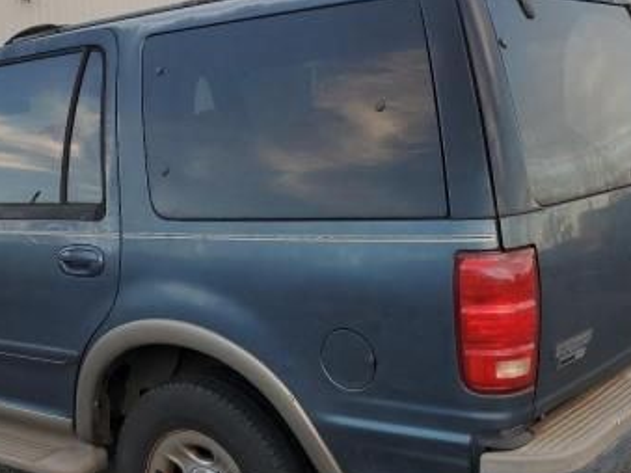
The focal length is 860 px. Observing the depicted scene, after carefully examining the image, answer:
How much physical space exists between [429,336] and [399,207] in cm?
36

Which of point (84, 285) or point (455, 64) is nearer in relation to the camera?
point (455, 64)

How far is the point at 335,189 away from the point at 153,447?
3.77ft

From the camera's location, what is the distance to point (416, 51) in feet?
7.93

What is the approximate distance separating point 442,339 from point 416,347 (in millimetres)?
76

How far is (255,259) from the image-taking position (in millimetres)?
2587

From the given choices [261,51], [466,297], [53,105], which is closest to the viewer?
[466,297]

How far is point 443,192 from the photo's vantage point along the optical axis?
2325 millimetres

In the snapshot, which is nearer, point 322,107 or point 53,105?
point 322,107

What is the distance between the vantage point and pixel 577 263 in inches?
99.3

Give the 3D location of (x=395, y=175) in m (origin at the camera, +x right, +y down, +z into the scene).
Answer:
(0.22, -0.16, 2.40)

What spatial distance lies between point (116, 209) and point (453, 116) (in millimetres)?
1242

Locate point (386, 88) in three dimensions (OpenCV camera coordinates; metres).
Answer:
(0.19, -0.41, 2.44)

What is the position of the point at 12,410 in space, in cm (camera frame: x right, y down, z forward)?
(-123, 71, 335)

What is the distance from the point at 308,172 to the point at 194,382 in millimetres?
808

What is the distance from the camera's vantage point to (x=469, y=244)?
2.27 metres

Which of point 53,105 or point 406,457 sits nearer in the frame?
point 406,457

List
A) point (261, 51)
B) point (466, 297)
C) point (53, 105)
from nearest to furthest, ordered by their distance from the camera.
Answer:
point (466, 297), point (261, 51), point (53, 105)

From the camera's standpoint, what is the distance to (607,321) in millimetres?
2712

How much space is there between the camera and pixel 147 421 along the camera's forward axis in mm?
2879

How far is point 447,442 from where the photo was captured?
2350 millimetres

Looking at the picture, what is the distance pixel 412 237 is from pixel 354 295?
0.23 meters

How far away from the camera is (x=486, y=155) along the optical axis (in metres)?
2.30
